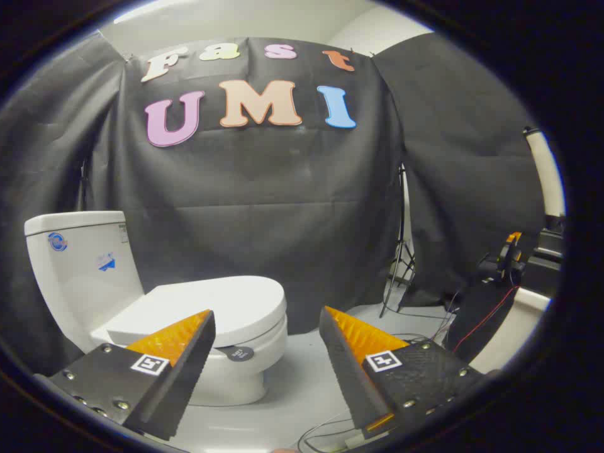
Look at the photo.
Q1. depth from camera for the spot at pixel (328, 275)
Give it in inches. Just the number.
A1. 37.1

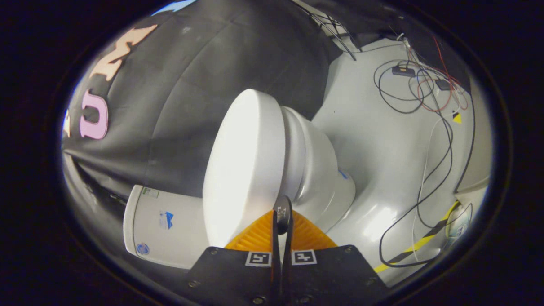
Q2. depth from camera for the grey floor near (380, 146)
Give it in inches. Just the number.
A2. 19.0

